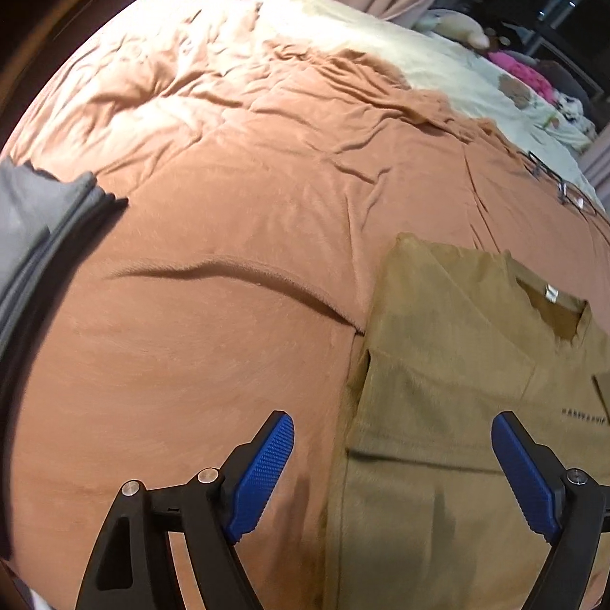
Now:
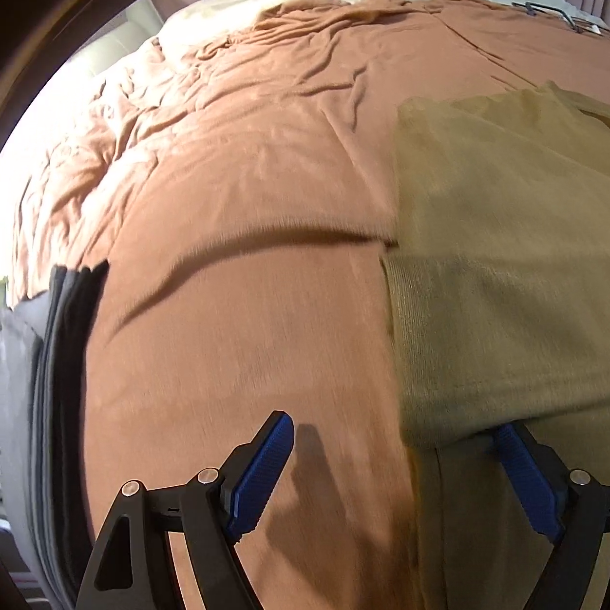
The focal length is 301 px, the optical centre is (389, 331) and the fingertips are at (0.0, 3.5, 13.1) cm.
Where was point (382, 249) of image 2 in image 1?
[354, 333]
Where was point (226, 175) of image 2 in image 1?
[259, 204]
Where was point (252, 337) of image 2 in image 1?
[249, 349]
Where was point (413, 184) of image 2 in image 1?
[386, 303]
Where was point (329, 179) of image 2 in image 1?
[333, 264]
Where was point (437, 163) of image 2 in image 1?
[405, 295]
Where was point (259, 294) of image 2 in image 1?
[263, 322]
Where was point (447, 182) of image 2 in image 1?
[406, 310]
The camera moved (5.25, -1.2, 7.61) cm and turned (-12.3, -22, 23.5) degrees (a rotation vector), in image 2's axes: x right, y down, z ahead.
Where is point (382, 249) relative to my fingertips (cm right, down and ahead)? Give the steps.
Same point in image 1: (354, 333)
Lens distortion: small
With the camera's turn undone = (354, 333) rotated by (12.3, 22, -23.5) degrees = (459, 258)
Parallax in x = 459 − 382 = 77 px
Pixels from centre = 459 − 389 = 70 px
Depth = (focal length × move right − pixels from centre × move ahead) ÷ parallax = (301 × 5.25 − 70 × 7.61) ÷ 77 = (1580.25 − 532.7) ÷ 77 = 1047.55 ÷ 77 = 13.6 cm
Right of the camera = (x − centre x) × depth ÷ focal length = (382 − 389) × 13.6 ÷ 301 = -0.3 cm
Down from the camera = (y − centre y) × depth ÷ focal length = (249 − 331) × 13.6 ÷ 301 = -3.7 cm
Offset = (right, down, depth) − fingertips = (-0.3, -3.7, 13.6) − (0.0, 3.5, 13.1) = (-0.3, -7.2, 0.5) cm
Is that point where the fingertips would close? no
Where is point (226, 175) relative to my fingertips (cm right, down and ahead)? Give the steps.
Same point in image 1: (259, 204)
Lens distortion: too large to triangulate
Estimated depth ≈ 19.4 cm
Right of the camera ≈ -13.2 cm
Down from the camera ≈ -12.7 cm
Offset = (right, down, depth) − fingertips = (-13.2, -12.7, 19.4) − (0.0, 3.5, 13.1) = (-13.2, -16.2, 6.3) cm
Is that point where the fingertips would close? no
